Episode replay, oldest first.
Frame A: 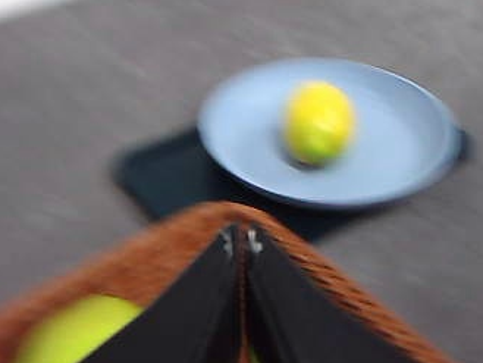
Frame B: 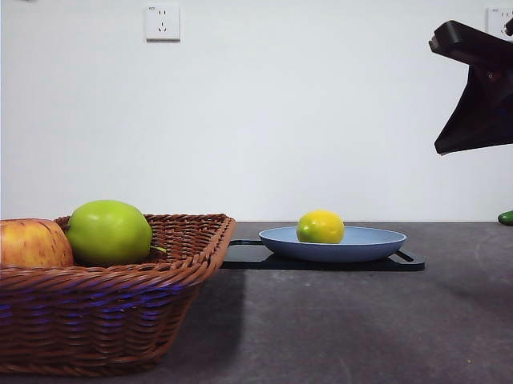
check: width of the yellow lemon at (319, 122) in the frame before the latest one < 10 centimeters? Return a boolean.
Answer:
True
